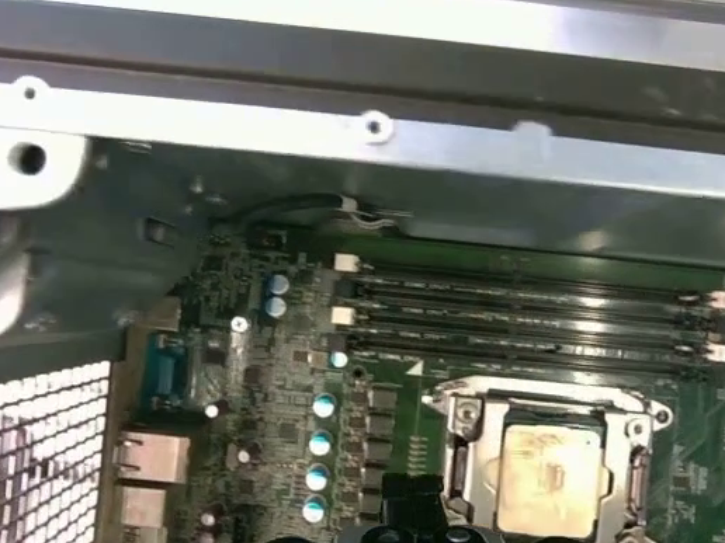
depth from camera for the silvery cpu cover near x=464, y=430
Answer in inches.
8.7 inches.
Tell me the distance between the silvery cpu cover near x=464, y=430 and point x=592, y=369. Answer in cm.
5.8 centimeters.
